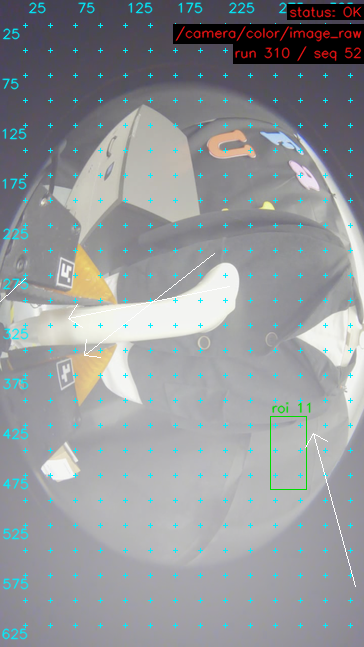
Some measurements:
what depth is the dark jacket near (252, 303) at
8.2 inches
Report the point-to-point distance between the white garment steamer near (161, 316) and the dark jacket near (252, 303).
6.3 inches
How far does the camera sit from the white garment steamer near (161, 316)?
5.0 inches
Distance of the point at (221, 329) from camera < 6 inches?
No
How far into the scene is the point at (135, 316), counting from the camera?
4.8 inches
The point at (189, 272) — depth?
9.5 inches
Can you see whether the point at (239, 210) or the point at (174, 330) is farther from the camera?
The point at (239, 210)
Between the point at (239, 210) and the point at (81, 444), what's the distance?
45.7 inches
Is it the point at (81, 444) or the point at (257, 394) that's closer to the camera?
The point at (257, 394)
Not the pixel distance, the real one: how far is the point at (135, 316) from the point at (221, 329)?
6.5 inches
